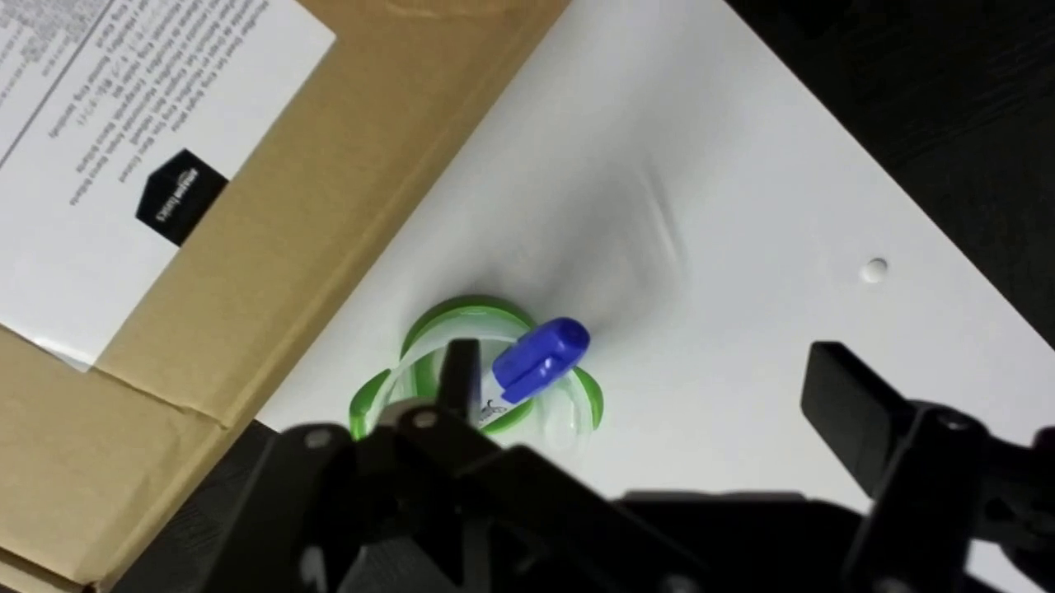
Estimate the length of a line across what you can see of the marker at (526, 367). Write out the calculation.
Physical size ~ 1.9 cm
Opposite edges: (512, 346), (543, 390)
Apparent size = sqrt((543 - 512)**2 + (390 - 346)**2) = 54 px
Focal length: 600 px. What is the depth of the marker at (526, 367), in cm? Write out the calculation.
Distance = focal length * physical size / apparent size = 600 * 1.9 / 54 = 21.1 cm
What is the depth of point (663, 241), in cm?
30.5
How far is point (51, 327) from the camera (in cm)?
19.5
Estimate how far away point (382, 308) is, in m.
0.297
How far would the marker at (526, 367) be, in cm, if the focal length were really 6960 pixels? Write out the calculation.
Distance = focal length * physical size / apparent size = 6960 * 1.9 / 54 = 244.9 cm
